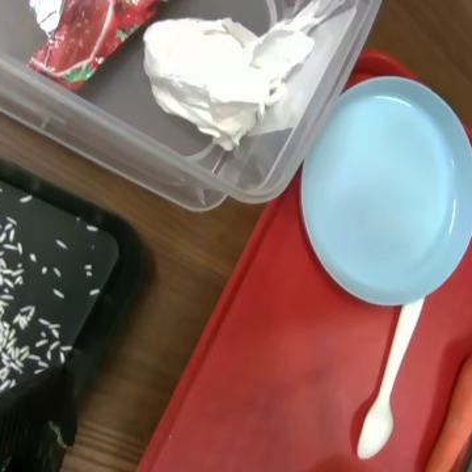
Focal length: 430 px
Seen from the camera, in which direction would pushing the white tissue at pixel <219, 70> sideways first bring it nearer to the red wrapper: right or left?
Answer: Left.
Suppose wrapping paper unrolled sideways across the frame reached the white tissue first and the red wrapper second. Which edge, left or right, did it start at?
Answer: Right.
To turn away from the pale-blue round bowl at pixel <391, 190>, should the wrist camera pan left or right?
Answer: Left.
